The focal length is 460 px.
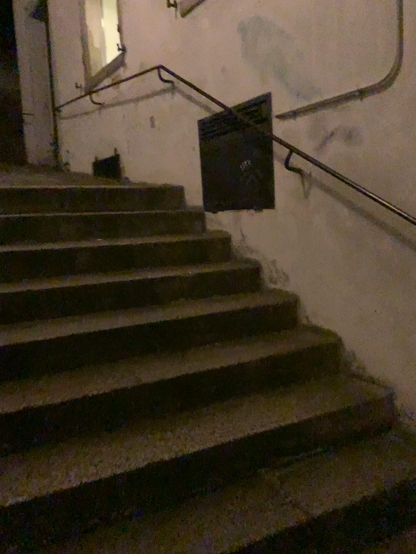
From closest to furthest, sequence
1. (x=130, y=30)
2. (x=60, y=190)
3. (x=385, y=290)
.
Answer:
(x=385, y=290)
(x=60, y=190)
(x=130, y=30)

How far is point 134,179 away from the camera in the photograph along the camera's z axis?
4.12 m

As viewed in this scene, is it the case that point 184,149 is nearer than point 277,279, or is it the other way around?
point 277,279

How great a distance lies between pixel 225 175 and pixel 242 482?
1893 mm

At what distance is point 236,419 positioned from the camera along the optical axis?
184cm

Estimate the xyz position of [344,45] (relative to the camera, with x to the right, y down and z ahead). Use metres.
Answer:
(0.61, -1.01, 2.06)

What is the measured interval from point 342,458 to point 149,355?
3.05ft

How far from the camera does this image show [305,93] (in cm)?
230

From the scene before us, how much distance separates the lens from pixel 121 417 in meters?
1.85

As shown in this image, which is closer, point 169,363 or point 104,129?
point 169,363

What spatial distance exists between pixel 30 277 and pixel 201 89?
1702mm

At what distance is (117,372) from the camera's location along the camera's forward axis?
6.40 feet

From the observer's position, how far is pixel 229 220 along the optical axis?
9.80ft

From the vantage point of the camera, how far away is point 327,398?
2.03 meters

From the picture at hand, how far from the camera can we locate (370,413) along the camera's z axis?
2043mm

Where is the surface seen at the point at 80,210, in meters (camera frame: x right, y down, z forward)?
(-0.84, -0.41, 3.06)

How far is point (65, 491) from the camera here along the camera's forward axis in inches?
57.8

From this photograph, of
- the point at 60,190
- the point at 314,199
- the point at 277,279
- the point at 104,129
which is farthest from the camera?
the point at 104,129

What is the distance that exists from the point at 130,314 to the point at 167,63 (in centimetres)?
220

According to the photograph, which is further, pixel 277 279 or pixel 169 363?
pixel 277 279

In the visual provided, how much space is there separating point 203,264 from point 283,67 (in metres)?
1.19

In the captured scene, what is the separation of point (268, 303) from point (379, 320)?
624 millimetres

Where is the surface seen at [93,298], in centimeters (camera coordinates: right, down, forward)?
(-58, 14, 236)
